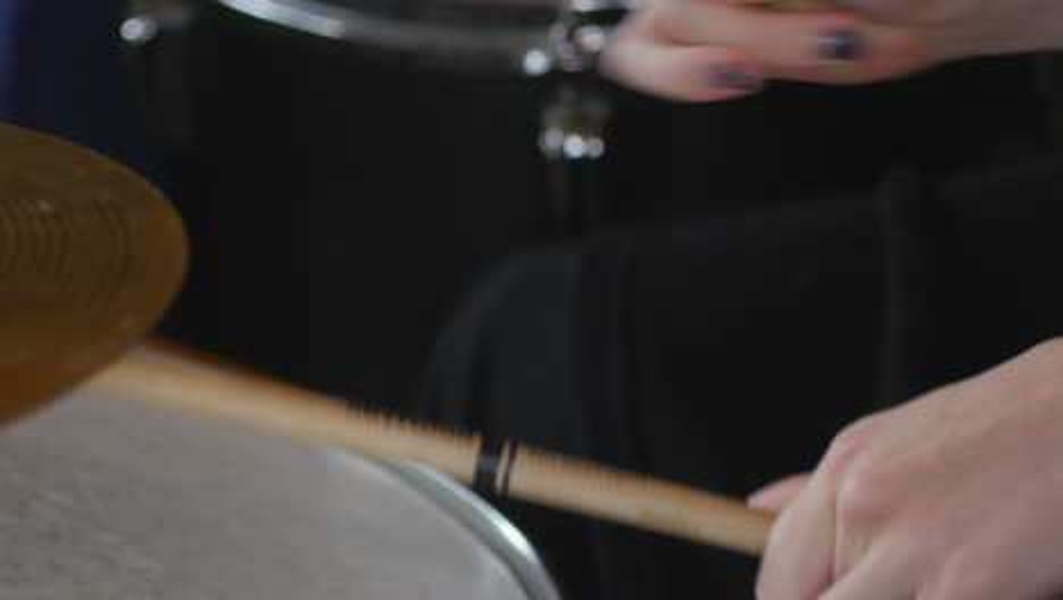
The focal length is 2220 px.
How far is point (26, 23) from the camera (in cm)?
118.3
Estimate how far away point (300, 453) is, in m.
0.784
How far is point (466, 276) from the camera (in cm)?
104.8
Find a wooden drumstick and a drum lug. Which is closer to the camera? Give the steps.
Wooden drumstick: at (434, 451), depth ≈ 68.1 cm
Drum lug: at (573, 155), depth ≈ 99.8 cm
Depths: 68.1 < 99.8
Answer: wooden drumstick
